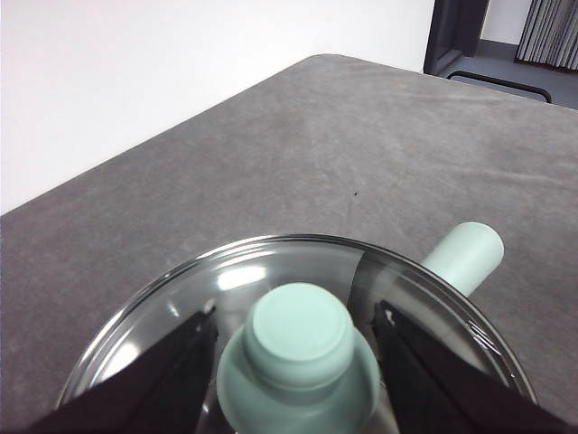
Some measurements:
* **axial distance tip to the lid near <364, 275>:** 5.9 centimetres
* **the lid near <364, 275> offset left or right of the gripper:** 3.0 centimetres to the right
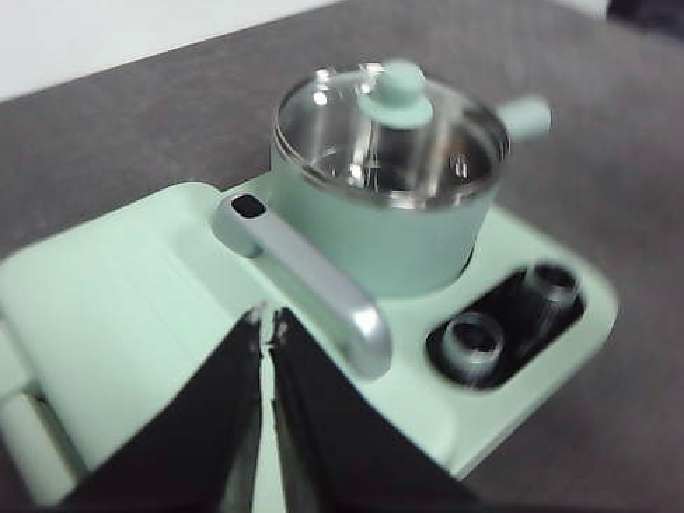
* **axial distance tip to the lid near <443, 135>:** 35.0 centimetres
* **the lid offset left or right of the gripper:** 12.9 centimetres to the right
